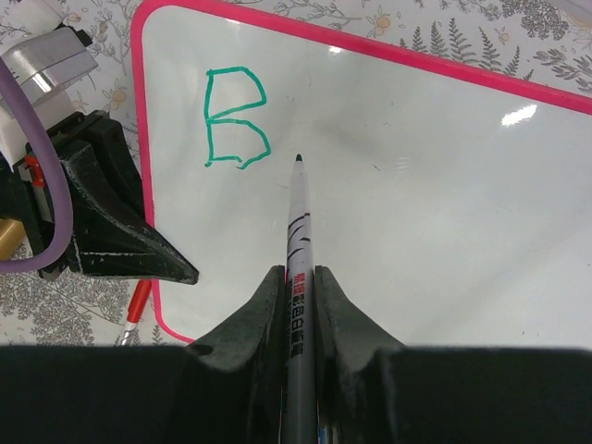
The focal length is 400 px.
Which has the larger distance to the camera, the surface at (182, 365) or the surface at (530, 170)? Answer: surface at (530, 170)
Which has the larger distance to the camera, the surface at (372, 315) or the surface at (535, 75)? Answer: surface at (535, 75)
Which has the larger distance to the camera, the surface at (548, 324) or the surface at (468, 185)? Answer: surface at (548, 324)
